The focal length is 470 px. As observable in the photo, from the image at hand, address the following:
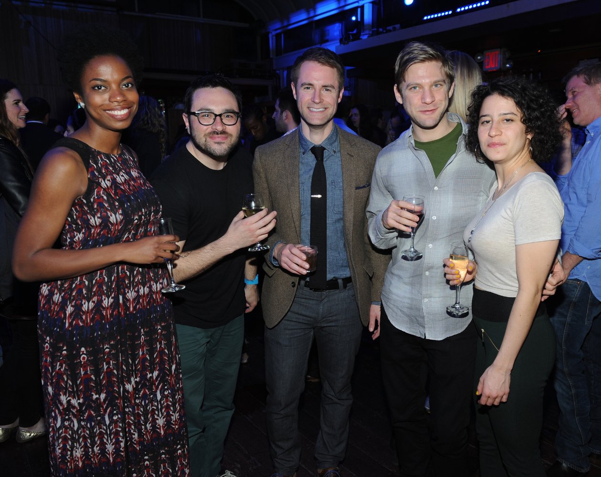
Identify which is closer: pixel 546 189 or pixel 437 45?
pixel 546 189

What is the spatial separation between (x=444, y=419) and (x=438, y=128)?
135 cm

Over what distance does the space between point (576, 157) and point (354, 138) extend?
1291 millimetres

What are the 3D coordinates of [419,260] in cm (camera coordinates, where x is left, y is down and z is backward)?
(-55, 10, -215)

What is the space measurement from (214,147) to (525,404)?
166cm

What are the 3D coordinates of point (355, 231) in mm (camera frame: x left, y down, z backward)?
(-274, -37, -2350)

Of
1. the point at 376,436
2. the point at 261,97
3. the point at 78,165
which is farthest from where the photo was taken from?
the point at 261,97

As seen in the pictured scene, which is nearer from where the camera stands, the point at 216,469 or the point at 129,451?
the point at 129,451

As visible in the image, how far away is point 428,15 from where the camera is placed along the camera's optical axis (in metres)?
10.7

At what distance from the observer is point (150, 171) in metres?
3.89

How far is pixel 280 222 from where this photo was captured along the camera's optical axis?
2.37 meters

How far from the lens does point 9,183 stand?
102 inches

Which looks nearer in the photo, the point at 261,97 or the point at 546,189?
the point at 546,189

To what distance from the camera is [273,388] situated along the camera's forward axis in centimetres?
240

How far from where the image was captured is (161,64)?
54.0 ft

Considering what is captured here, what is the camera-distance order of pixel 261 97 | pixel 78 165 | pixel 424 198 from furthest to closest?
1. pixel 261 97
2. pixel 424 198
3. pixel 78 165

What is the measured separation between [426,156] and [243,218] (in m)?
0.88

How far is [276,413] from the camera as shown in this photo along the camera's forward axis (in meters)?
2.39

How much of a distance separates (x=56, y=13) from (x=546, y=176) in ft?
50.9

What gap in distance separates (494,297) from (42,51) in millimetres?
15499

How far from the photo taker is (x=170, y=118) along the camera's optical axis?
16406 mm

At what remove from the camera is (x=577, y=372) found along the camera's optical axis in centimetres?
255

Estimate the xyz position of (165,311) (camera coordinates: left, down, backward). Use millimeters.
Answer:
(558, 301, -1937)
